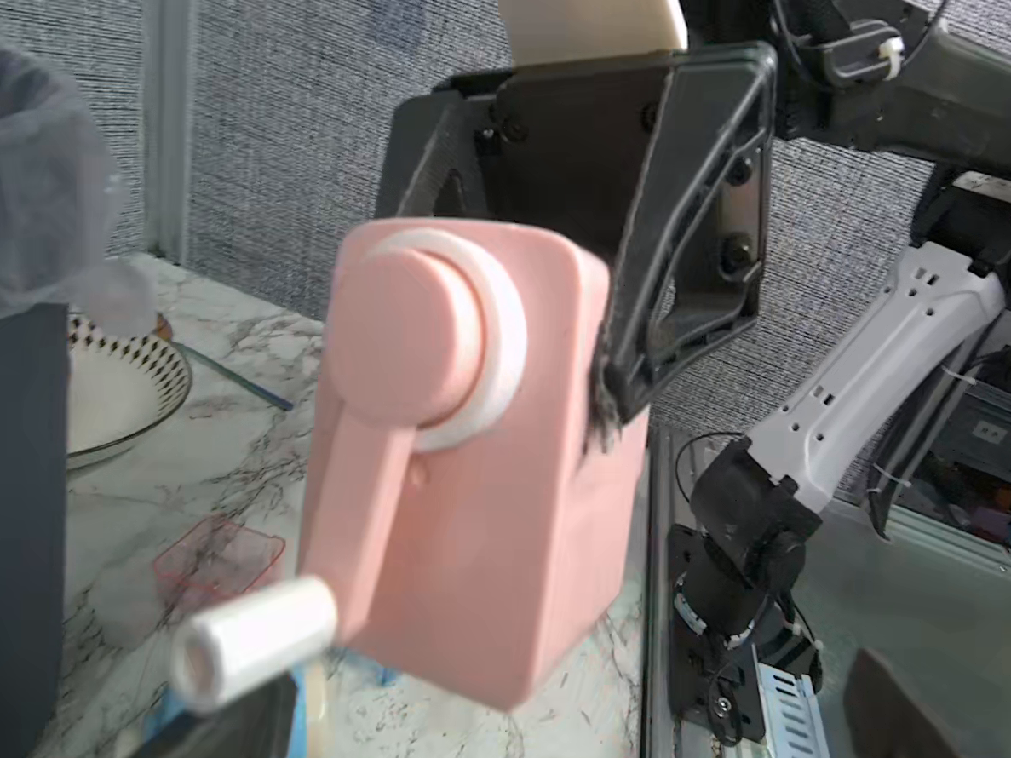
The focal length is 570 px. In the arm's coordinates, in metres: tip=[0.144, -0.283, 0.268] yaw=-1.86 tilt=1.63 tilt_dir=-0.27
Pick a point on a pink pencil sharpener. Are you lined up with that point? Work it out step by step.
Pink pencil sharpener: at (473, 466)
Spot straight below the gripper: (558, 674)
Gap right in the picture ≈ -0.022 m
Gap up in the picture ≈ 0.011 m
Picture right, in the arm's axes = (cos(yaw), sin(yaw)) = (cos(-1.86), sin(-1.86)) = (-0.285, -0.958)
Picture up, in the arm's axes = (-sin(yaw), cos(yaw)) = (0.958, -0.285)
Move = gap right × picture right + gap up × picture up = -0.022 × (-0.285, -0.958) + 0.011 × (0.958, -0.285) = (0.017, 0.018) m
Target = tip + move = (0.144, -0.283) + (0.017, 0.018) = (0.161, -0.265) m
Distance to move = √(0.017² + 0.018²) = 0.025 m
Lined up (within 0.02 m)? 0.025 ≥ 0.02, so no
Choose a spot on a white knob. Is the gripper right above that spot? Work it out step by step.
White knob: at (251, 645)
Spot straight below the gripper: (558, 674)
Gap right in the picture ≈ -0.044 m
Gap up in the picture ≈ -0.015 m (measured parallel to the ground, though from here the point appears above the landing spot)
Picture right, in the arm's axes = (cos(yaw), sin(yaw)) = (cos(-1.86), sin(-1.86)) = (-0.285, -0.958)
Picture up, in the arm's axes = (-sin(yaw), cos(yaw)) = (0.958, -0.285)
Move = gap right × picture right + gap up × picture up = -0.044 × (-0.285, -0.958) + (-0.015) × (0.958, -0.285) = (-0.002, 0.046) m
Target = tip + move = (0.144, -0.283) + (-0.002, 0.046) = (0.142, -0.237) m
Distance to move = √((-0.002)² + 0.046²) = 0.046 m
Lined up (within 0.02 m)? 0.046 ≥ 0.02, so no
